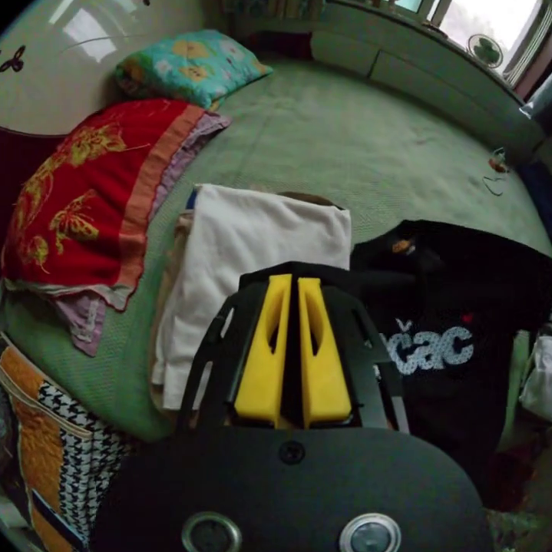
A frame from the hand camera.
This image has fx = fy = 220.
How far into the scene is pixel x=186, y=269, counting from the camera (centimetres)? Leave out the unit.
27.2
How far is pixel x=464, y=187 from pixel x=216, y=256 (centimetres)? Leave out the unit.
92.5
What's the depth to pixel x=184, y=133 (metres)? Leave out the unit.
0.467
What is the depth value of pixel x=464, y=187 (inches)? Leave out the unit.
23.6
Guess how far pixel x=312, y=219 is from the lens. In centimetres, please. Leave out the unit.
35.0
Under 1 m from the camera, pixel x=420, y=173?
yes
